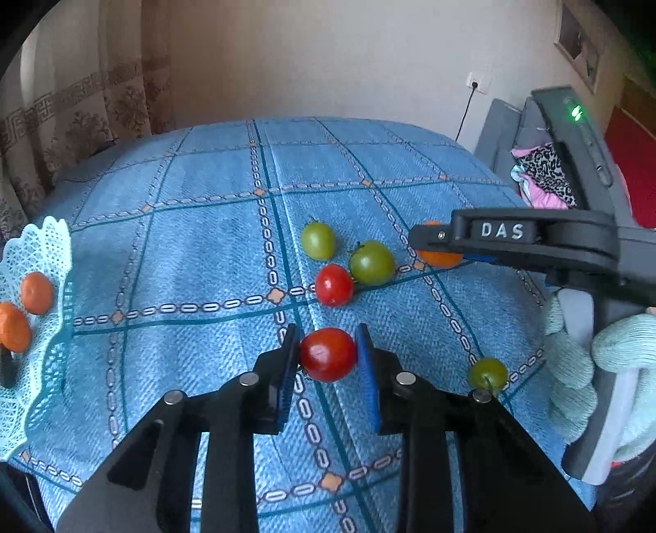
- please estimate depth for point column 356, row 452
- 12 cm from the camera.
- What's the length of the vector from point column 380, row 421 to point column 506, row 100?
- Somewhere around 183 cm.
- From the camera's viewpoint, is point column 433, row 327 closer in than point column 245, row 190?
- yes
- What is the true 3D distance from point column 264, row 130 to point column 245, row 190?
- 19 cm
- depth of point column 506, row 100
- Approximately 101 cm.
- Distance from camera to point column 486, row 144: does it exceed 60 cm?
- yes
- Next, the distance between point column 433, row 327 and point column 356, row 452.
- Somewhere around 11 cm.
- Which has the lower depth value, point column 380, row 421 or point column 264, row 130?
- Point column 380, row 421 is in front.
